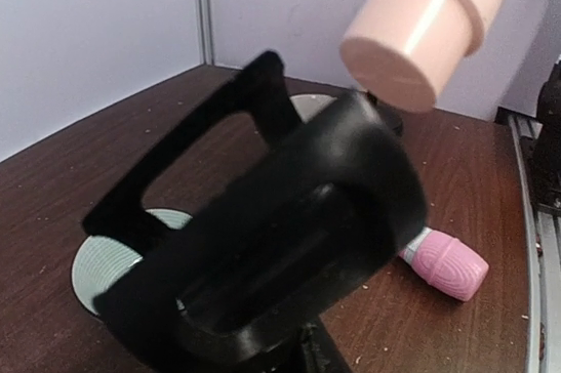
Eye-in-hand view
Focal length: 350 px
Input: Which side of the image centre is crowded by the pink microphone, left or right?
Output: right
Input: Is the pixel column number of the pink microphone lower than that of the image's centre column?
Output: no
